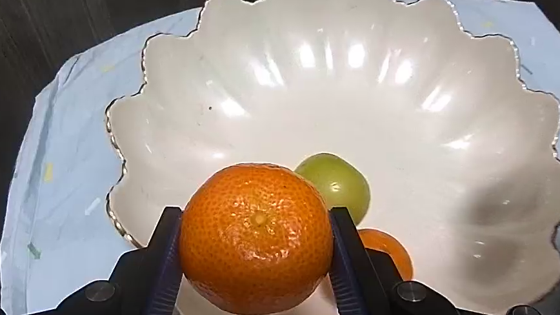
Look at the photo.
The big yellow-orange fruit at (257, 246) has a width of 4.0 cm.
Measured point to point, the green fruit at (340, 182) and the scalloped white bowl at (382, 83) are 12.9 cm apart.
